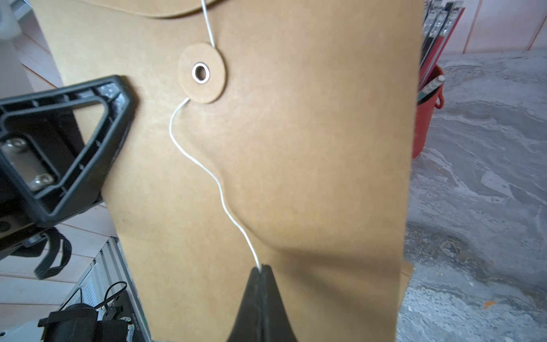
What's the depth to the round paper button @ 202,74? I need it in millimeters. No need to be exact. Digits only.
87

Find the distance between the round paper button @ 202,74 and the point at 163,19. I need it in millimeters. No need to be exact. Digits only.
27

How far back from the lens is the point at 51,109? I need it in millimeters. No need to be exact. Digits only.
97

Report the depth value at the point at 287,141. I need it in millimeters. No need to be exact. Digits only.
85

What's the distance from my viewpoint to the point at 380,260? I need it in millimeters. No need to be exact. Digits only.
87

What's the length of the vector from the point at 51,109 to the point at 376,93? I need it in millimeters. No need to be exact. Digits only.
152

